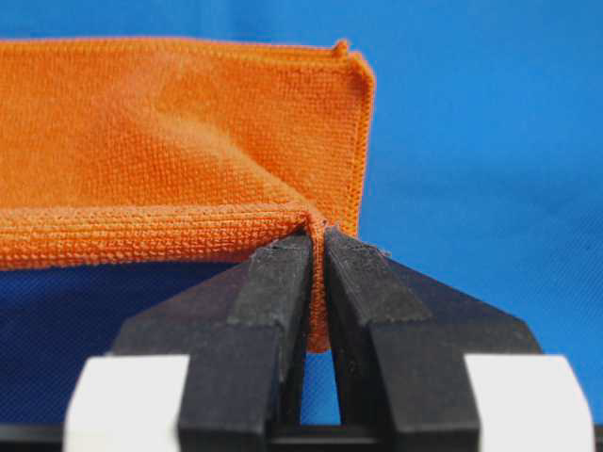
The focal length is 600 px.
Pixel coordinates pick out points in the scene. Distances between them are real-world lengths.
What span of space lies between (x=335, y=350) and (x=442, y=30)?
17.3 cm

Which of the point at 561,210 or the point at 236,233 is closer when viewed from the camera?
the point at 236,233

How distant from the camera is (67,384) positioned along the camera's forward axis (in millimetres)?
186

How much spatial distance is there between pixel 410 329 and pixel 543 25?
0.729 feet

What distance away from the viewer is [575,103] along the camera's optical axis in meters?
0.255

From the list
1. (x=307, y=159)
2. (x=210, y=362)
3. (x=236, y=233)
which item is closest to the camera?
(x=210, y=362)

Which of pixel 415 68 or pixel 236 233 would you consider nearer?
pixel 236 233

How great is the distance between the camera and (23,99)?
0.215 meters

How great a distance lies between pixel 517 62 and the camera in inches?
10.14

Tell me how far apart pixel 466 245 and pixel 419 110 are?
0.059 meters

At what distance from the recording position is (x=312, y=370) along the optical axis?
0.196m

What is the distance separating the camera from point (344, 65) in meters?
0.224

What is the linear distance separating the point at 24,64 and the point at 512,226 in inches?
7.60

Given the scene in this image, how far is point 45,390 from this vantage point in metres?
0.185

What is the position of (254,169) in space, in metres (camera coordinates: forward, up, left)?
(0.203, 0.018, 0.012)

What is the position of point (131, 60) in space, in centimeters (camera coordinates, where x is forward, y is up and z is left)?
(22.3, 6.0, 5.9)

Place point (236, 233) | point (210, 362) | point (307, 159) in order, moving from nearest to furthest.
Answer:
1. point (210, 362)
2. point (236, 233)
3. point (307, 159)

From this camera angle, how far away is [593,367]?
21.6cm

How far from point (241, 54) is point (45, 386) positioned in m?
0.135

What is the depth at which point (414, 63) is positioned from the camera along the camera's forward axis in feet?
0.823

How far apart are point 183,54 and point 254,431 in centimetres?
17.5

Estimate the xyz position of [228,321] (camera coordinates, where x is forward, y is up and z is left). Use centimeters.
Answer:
(9.5, -1.6, 1.0)
